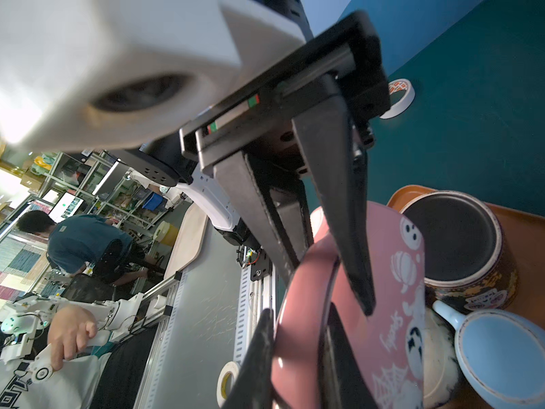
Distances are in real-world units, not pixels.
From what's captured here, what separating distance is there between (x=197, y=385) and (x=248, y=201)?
646 mm

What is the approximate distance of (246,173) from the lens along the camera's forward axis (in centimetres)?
10.3

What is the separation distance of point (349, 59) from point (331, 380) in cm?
10.1

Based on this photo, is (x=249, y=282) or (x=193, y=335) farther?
(x=193, y=335)

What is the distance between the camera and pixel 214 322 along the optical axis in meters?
0.657

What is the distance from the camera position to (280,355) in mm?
80

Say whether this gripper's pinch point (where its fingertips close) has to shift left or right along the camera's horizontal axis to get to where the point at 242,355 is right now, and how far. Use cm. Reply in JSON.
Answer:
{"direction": "left", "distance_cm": 6.8}

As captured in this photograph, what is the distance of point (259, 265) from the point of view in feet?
2.009

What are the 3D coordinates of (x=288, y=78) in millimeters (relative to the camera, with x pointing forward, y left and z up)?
(92, -7, 49)

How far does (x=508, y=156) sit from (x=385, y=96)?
0.358m

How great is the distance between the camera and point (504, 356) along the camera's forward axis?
0.178 meters

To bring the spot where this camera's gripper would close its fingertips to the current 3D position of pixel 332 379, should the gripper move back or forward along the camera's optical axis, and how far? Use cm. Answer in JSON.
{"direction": "back", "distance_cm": 3.2}

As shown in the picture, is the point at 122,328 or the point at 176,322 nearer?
the point at 176,322

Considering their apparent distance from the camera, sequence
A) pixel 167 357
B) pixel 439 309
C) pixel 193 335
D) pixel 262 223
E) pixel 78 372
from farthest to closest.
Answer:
pixel 78 372
pixel 167 357
pixel 193 335
pixel 439 309
pixel 262 223

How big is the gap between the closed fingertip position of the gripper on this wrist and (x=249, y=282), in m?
0.546

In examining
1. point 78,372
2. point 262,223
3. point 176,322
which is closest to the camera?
point 262,223

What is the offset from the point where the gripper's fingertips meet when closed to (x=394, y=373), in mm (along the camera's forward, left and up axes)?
(3, -48, -24)

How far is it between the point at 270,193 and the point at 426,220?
0.742ft

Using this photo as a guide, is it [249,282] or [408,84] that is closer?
[408,84]

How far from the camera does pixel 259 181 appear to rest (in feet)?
0.345

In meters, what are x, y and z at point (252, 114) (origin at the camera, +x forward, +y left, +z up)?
(0.097, 0.008, 0.037)

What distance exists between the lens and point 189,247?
3.255ft

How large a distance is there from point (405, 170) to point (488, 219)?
235mm

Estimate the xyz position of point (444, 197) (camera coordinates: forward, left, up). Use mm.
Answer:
(248, -195, 8)

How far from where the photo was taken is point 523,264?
0.258 metres

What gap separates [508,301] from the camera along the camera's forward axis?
24.9 cm

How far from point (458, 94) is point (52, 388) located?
1446mm
